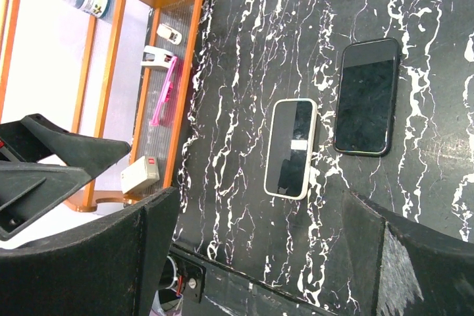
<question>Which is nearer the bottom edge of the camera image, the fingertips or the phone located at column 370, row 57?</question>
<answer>the fingertips</answer>
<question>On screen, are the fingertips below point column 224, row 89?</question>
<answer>yes</answer>
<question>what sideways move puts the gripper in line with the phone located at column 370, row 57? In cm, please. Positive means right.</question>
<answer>13.9</answer>
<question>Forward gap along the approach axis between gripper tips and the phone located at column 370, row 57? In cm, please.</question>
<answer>26.0</answer>
